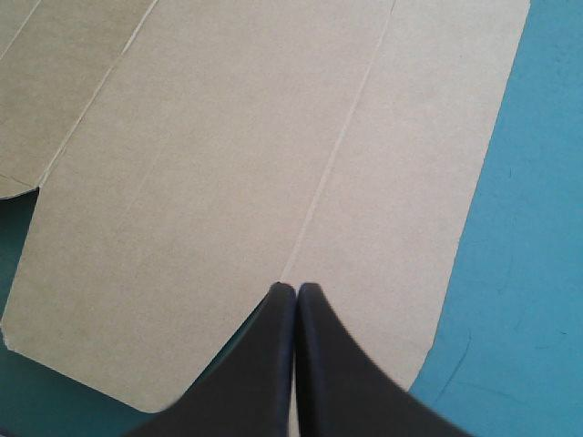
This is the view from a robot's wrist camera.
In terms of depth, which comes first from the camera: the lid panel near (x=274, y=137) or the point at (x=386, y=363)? point at (x=386, y=363)
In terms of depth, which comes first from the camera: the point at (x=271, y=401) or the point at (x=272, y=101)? point at (x=271, y=401)
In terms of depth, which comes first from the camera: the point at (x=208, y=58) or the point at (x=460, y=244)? point at (x=460, y=244)
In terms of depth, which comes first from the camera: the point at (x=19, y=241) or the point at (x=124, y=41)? point at (x=19, y=241)
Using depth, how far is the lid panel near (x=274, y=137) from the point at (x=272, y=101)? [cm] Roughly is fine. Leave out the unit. 3
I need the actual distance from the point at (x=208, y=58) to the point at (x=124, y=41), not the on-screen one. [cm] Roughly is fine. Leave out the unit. 7
